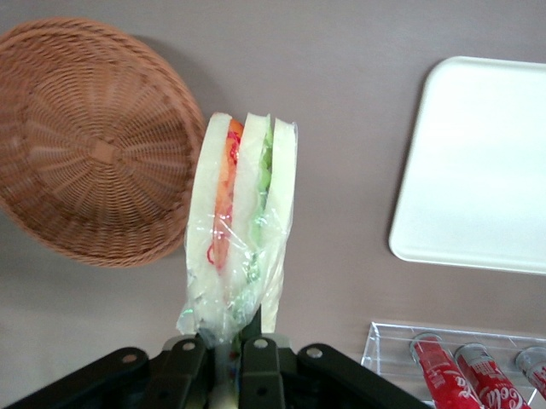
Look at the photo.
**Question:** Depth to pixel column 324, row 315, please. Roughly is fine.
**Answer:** 52 cm

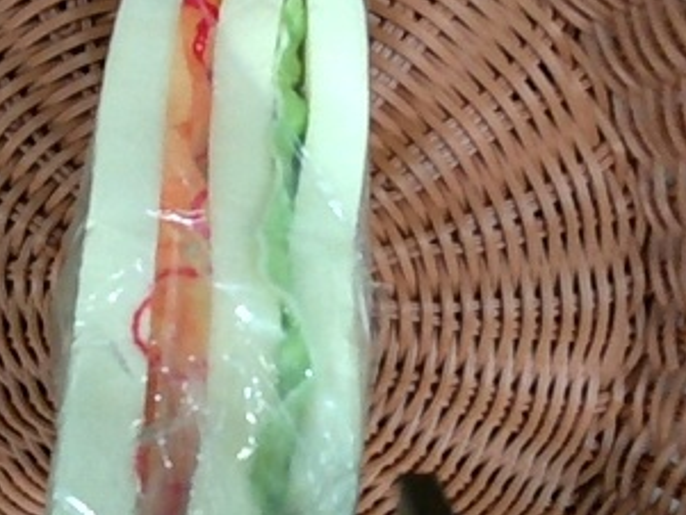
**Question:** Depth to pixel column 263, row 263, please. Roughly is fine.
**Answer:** 14 cm

